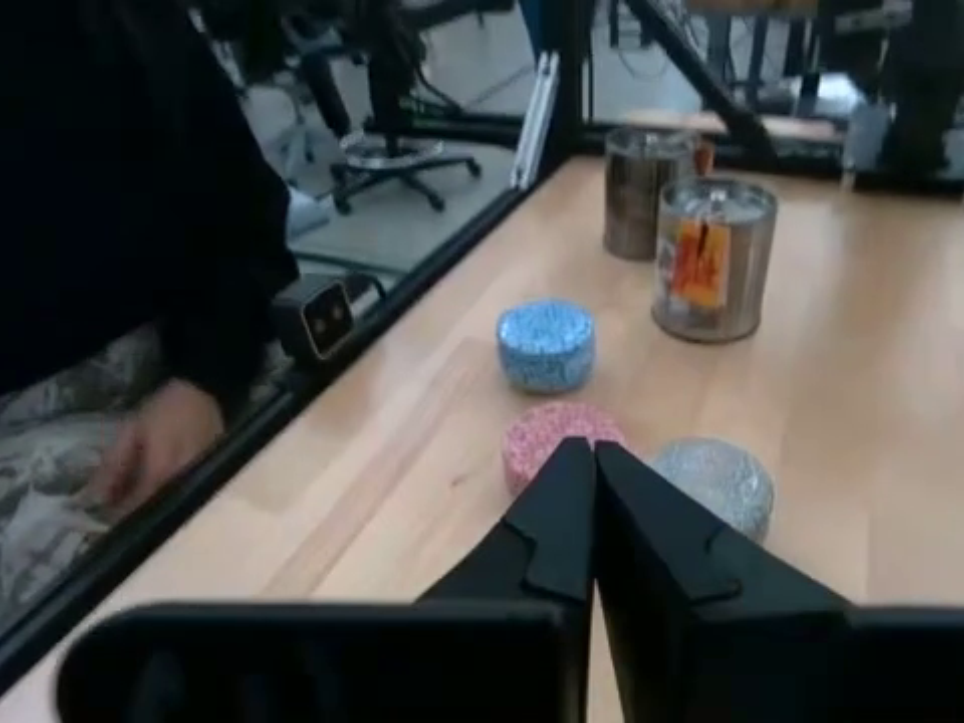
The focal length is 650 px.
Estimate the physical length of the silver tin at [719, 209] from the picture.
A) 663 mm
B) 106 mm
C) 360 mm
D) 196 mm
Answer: B) 106 mm
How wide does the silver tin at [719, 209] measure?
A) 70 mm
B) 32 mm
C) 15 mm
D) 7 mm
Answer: A) 70 mm
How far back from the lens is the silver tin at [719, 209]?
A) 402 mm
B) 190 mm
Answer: A) 402 mm
